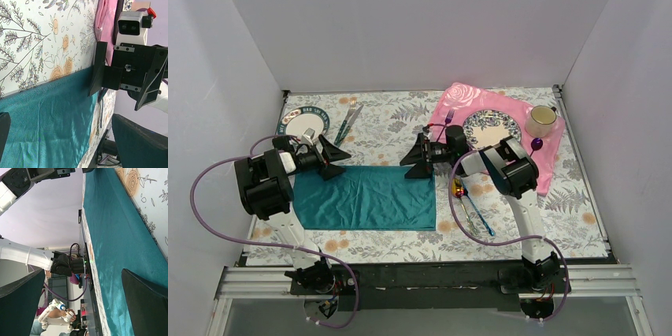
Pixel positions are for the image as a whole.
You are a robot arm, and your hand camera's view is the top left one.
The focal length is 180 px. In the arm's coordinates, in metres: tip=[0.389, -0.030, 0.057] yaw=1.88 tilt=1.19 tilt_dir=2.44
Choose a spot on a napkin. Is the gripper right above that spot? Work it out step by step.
Napkin: pixel (47, 135)
Going straight down, the gripper lands at: (19, 107)
Gap right in the image ≈ 0.054 m
Gap up in the image ≈ -0.062 m
Image right, in the arm's axes = (cos(yaw), sin(yaw)) = (cos(1.88), sin(1.88)) = (-0.304, 0.953)
Image up, in the arm's axes = (-sin(yaw), cos(yaw)) = (-0.953, -0.304)
Move = gap right × image right + gap up × image up = 0.054 × (-0.304, 0.953) + (-0.062) × (-0.953, -0.304) = (0.043, 0.070) m
New position = tip + move = (0.389, -0.030) + (0.043, 0.070) = (0.432, 0.040) m
Distance to move = √(0.043² + 0.070²) = 0.082 m
Lined up (within 0.02 m)? 0.082 ≥ 0.02, so no
